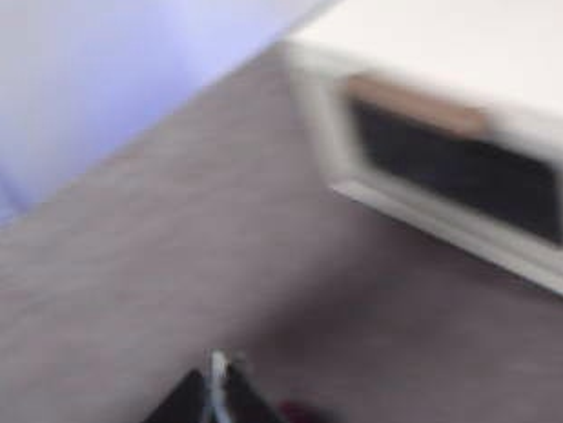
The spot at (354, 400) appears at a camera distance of 66 cm.
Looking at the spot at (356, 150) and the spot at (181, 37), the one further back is the spot at (181, 37).
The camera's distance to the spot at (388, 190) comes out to 78 cm.
